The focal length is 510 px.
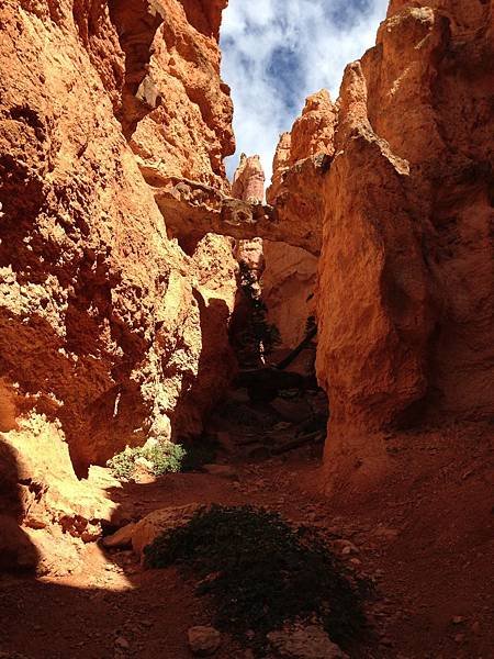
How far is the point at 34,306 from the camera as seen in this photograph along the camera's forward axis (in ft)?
19.5

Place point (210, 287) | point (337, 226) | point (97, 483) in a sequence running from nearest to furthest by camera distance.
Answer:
1. point (97, 483)
2. point (337, 226)
3. point (210, 287)

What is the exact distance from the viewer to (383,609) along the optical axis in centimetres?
438

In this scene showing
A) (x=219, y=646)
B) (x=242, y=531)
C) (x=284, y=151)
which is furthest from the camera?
(x=284, y=151)

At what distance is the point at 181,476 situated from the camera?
9078 millimetres

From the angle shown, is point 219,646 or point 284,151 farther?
point 284,151

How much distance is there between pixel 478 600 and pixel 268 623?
5.95 feet

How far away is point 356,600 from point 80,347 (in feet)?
15.1

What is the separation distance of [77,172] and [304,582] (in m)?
5.42

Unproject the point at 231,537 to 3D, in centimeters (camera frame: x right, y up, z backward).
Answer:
(-16, -214, -521)

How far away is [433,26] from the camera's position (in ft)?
34.9

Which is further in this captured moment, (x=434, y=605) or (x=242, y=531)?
(x=242, y=531)

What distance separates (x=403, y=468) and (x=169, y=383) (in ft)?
17.8

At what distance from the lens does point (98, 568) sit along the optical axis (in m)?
5.20

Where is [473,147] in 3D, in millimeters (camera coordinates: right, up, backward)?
(4517, 3620, -10070)

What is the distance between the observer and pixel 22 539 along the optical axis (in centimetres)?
463

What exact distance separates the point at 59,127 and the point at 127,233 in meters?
1.95

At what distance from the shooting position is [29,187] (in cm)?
575

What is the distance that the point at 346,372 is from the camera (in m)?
8.69

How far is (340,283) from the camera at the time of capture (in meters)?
9.12

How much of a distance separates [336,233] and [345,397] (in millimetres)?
3089

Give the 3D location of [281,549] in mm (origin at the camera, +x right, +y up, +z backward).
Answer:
(333, -2118, -4863)

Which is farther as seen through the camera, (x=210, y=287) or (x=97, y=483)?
(x=210, y=287)
